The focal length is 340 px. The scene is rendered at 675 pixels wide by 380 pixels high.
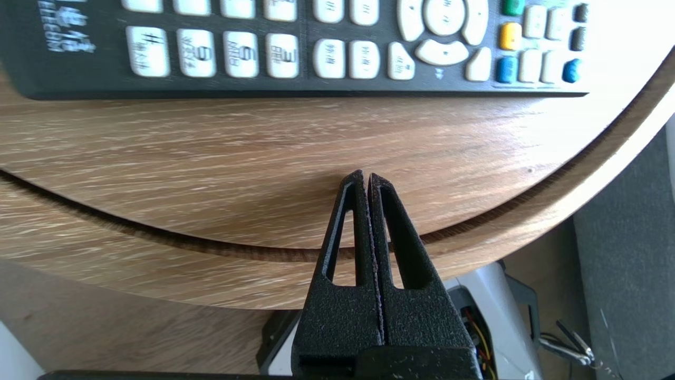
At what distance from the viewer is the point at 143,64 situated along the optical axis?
93mm

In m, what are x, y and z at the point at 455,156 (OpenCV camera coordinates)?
(0.049, -0.016, 0.144)

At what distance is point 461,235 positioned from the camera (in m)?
0.151

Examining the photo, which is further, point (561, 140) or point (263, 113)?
point (561, 140)

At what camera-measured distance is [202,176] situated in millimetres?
113

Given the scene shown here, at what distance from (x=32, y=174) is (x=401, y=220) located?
0.360ft

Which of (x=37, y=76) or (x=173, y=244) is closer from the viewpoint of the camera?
(x=37, y=76)

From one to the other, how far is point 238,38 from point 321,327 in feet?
0.264

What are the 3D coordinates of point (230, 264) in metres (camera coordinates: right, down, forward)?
(-0.038, 0.025, 0.121)

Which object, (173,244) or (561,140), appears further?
(561,140)

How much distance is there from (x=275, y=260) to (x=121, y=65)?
0.077m

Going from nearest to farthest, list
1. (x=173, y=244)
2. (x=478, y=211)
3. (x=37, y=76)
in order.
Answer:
(x=37, y=76)
(x=173, y=244)
(x=478, y=211)

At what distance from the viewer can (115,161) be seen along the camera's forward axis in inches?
4.11

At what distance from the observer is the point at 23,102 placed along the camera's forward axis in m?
0.095

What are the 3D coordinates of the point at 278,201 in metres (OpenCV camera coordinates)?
(-0.022, 0.003, 0.125)

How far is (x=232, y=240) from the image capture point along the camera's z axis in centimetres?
12.4

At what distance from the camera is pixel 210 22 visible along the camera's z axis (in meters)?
0.094

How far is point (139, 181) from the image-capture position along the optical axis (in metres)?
0.108

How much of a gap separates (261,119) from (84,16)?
0.171ft

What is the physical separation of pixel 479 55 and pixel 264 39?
74 mm

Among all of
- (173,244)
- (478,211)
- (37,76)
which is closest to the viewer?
(37,76)

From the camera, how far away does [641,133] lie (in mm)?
159

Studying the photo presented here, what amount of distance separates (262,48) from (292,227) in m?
0.063
